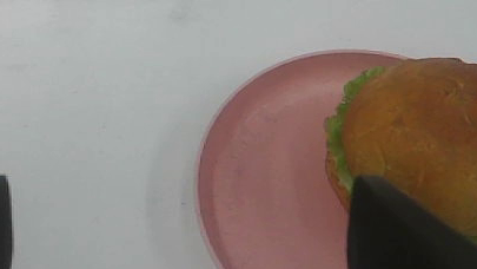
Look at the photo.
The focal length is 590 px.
### Would panning the wrist camera slightly left bring the burger at column 446, row 138 nearer the image centre?
a. no
b. yes
a.

### After a vertical flip (top swapped with bottom), which half of the image would the burger at column 446, row 138 be in, right or left?
a. right
b. left
a.

